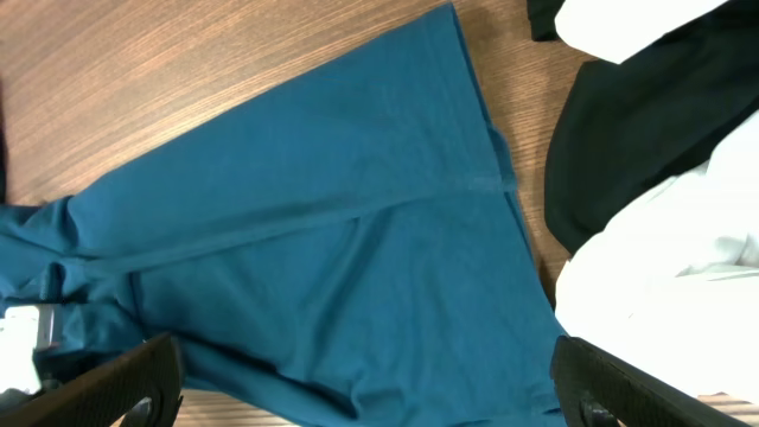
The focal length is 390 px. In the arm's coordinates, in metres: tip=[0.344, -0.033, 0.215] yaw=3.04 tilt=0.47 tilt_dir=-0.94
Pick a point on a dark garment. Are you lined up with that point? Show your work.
Dark garment: at (655, 107)
Spot straight below the gripper: (468, 234)
Offset right in the image ≈ 0.109 m
Offset up in the image ≈ 0.086 m
Image right, in the arm's axes = (cos(yaw), sin(yaw)) = (cos(3.04), sin(3.04)) = (-0.995, 0.101)
Image up, in the arm's axes = (-sin(yaw), cos(yaw)) = (-0.101, -0.995)
Move = offset right × image right + offset up × image up = 0.109 × (-0.995, 0.101) + 0.086 × (-0.101, -0.995) = (-0.117, -0.075) m
Target = tip + move = (0.344, -0.033) + (-0.117, -0.075) = (0.227, -0.108) m
Length of the move = √((-0.117)² + (-0.075)²) = 0.139 m
Lined up (within 0.02 m)? 0.139 ≥ 0.02, so no
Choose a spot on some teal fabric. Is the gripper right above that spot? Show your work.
Teal fabric: at (304, 237)
Spot straight below the gripper: (468, 234)
Offset right in the image ≈ -0.150 m
Offset up in the image ≈ -0.011 m
Image right, in the arm's axes = (cos(yaw), sin(yaw)) = (cos(3.04), sin(3.04)) = (-0.995, 0.101)
Image up, in the arm's axes = (-sin(yaw), cos(yaw)) = (-0.101, -0.995)
Move = offset right × image right + offset up × image up = -0.150 × (-0.995, 0.101) + (-0.011) × (-0.101, -0.995) = (0.150, -0.004) m
Target = tip + move = (0.344, -0.033) + (0.150, -0.004) = (0.494, -0.037) m
Length of the move = √(0.150² + (-0.004)²) = 0.150 m
Lined up (within 0.02 m)? 0.150 ≥ 0.02, so no
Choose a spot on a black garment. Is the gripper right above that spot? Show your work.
Black garment: at (539, 21)
Spot straight below the gripper: (468, 234)
Offset right in the image ≈ 0.046 m
Offset up in the image ≈ 0.151 m
Image right, in the arm's axes = (cos(yaw), sin(yaw)) = (cos(3.04), sin(3.04)) = (-0.995, 0.101)
Image up, in the arm's axes = (-sin(yaw), cos(yaw)) = (-0.101, -0.995)
Move = offset right × image right + offset up × image up = 0.046 × (-0.995, 0.101) + 0.151 × (-0.101, -0.995) = (-0.061, -0.146) m
Target = tip + move = (0.344, -0.033) + (-0.061, -0.146) = (0.283, -0.179) m
Length of the move = √((-0.061)² + (-0.146)²) = 0.158 m
Lined up (within 0.02 m)? 0.158 ≥ 0.02, so no
